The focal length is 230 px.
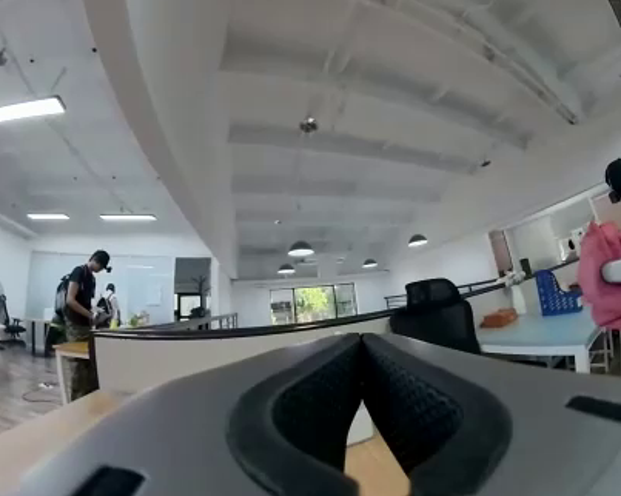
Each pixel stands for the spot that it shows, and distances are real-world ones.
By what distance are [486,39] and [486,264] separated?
4751 mm

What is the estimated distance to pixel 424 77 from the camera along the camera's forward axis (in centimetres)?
222.4

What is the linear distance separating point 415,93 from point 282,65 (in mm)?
1765

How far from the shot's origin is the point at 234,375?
7.6cm

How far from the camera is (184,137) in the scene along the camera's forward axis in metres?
1.682

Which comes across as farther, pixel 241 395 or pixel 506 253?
pixel 506 253

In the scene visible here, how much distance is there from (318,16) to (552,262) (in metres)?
6.553

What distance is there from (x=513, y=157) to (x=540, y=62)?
2.680 metres

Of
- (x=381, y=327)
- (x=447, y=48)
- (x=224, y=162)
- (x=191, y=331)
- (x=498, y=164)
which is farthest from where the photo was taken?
(x=498, y=164)

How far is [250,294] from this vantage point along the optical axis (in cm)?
602.5

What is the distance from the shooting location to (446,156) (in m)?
4.009

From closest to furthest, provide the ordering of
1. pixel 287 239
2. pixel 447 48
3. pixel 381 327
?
pixel 381 327
pixel 447 48
pixel 287 239

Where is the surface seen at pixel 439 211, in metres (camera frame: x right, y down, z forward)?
(3.374, -0.921, 5.415)

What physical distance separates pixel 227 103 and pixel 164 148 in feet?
5.767

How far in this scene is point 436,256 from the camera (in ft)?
18.030

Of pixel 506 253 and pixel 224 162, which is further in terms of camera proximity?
pixel 506 253

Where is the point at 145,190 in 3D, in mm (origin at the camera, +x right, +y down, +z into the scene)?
(-3129, -997, 3983)

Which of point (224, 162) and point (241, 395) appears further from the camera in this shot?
point (224, 162)

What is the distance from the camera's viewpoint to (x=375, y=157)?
12.545 ft

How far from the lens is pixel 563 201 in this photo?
2746 mm

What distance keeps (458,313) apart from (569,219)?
18.337 feet

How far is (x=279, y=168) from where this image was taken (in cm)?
413.2

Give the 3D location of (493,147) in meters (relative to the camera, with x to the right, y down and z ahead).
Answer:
(3.638, -2.015, 3.479)
